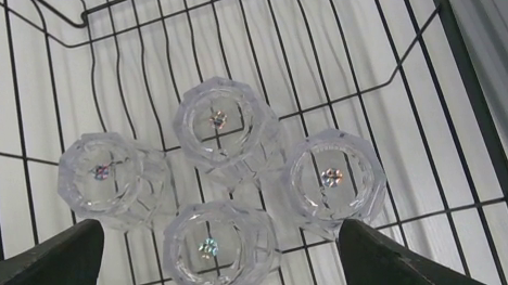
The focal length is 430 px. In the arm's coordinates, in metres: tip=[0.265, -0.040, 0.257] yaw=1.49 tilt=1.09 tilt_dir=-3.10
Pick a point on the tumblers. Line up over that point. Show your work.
Tumblers: pixel (218, 248)
Spot straight below the gripper: (283, 245)
Offset right in the picture ~ -0.034 m
Offset up in the picture ~ -0.005 m
Picture right, in the arm's axes = (cos(yaw), sin(yaw)) = (cos(1.49), sin(1.49)) = (0.081, 0.997)
Picture up, in the arm's axes = (-sin(yaw), cos(yaw)) = (-0.997, 0.081)
Move = offset right * picture right + offset up * picture up = -0.034 * (0.081, 0.997) + (-0.005) * (-0.997, 0.081) = (0.002, -0.034) m
Target = tip + move = (0.265, -0.040) + (0.002, -0.034) = (0.267, -0.074) m
Length of the move = sqrt(0.002**2 + (-0.034)**2) = 0.034 m
Lined up already (within 0.02 m)? 0.034 >= 0.02, so no
